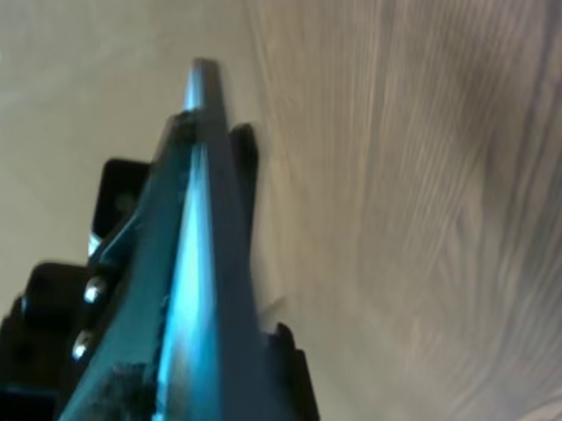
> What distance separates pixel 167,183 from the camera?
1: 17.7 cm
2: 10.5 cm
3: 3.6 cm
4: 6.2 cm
2
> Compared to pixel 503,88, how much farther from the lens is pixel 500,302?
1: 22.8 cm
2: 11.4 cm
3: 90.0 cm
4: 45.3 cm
2
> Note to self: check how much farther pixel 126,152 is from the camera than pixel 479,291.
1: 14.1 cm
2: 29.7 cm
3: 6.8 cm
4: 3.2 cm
3
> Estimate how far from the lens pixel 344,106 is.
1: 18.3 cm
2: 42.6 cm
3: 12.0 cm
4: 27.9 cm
2
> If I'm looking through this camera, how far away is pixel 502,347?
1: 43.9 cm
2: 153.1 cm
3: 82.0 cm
1
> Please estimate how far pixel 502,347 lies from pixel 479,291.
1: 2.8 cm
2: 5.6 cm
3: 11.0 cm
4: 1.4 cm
2
